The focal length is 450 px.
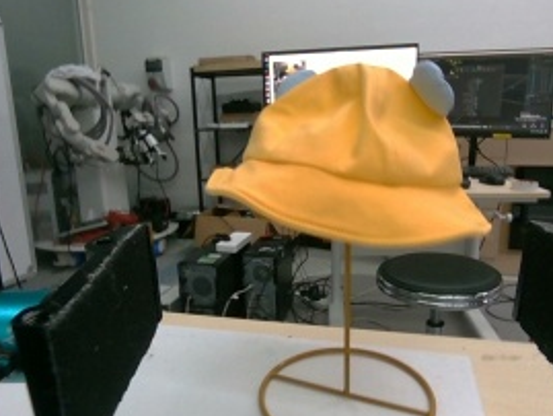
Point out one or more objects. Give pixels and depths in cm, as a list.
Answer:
- hat (358, 161): 29.9 cm

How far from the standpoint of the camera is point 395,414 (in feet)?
1.223

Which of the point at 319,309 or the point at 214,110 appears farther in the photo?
the point at 214,110

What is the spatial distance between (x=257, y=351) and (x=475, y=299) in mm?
737

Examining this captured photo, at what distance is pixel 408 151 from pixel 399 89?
2.46 inches

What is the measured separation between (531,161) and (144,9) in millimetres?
2907

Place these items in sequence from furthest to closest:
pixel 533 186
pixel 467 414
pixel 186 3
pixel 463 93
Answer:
pixel 186 3 → pixel 463 93 → pixel 533 186 → pixel 467 414

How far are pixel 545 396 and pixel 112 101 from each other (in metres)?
3.038

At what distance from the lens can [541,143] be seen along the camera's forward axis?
88.62 inches

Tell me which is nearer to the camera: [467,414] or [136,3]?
[467,414]

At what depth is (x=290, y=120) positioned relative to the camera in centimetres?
34.8

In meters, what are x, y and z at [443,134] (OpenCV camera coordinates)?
(0.127, -0.056, 0.339)

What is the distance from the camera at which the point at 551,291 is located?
0.084 meters

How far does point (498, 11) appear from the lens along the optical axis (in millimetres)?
2703

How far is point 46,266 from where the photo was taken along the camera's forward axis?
9.171ft

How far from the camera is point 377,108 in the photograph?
326 millimetres

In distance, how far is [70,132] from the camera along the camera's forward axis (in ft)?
8.625

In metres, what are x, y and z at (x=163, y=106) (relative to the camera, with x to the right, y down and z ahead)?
(-0.877, -0.790, 3.531)
